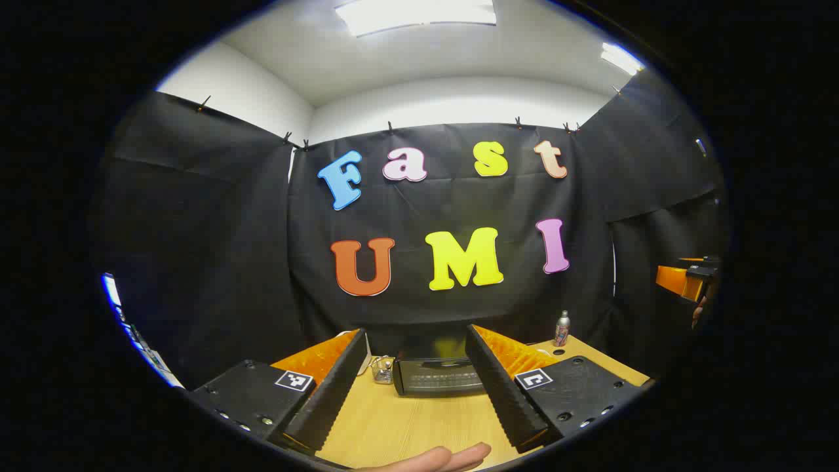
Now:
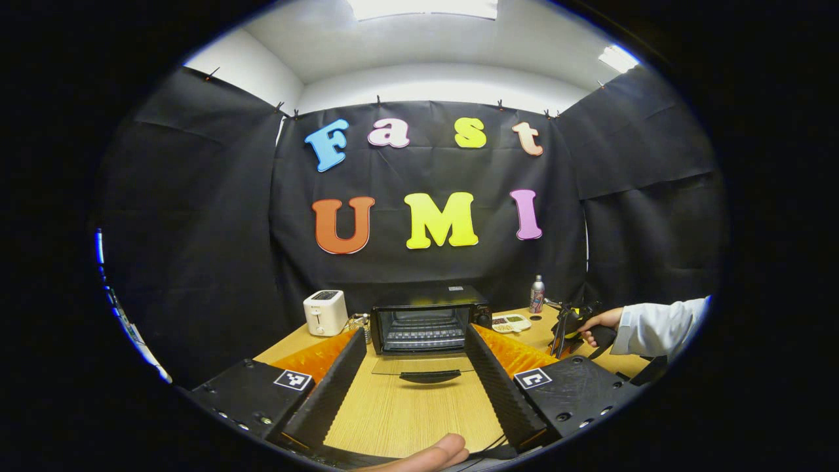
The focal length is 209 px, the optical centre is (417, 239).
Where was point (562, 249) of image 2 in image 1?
[589, 279]
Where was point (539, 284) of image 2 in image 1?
[564, 320]
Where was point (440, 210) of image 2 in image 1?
[463, 248]
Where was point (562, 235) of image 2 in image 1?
[589, 263]
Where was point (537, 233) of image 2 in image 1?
[564, 265]
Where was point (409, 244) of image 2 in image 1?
[432, 285]
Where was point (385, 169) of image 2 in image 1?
[403, 206]
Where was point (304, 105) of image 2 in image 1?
[314, 133]
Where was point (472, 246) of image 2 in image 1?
[498, 284]
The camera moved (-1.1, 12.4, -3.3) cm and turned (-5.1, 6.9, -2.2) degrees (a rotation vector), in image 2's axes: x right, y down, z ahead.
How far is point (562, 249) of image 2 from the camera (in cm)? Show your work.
Same point in image 1: (589, 279)
Lens distortion: too large to triangulate
Depth ≈ 93.9 cm
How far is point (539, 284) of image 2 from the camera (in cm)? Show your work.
Same point in image 1: (564, 320)
Lens distortion: too large to triangulate
Depth ≈ 73.3 cm
